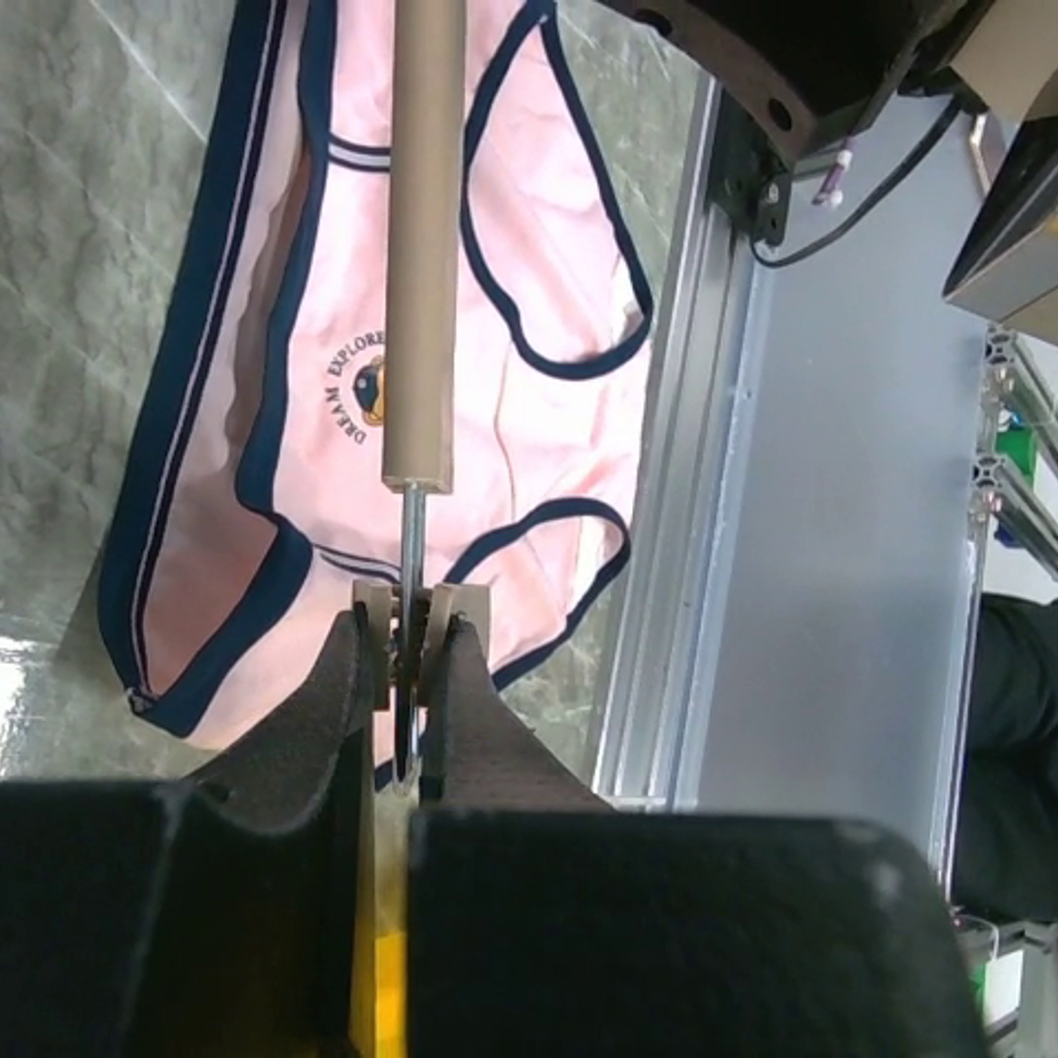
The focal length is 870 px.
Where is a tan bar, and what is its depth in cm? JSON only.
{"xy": [428, 54], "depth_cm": 14.0}
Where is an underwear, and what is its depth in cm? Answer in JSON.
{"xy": [258, 505], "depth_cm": 25.0}
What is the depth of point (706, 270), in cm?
44.2
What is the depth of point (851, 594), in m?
0.580
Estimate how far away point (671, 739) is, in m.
0.430
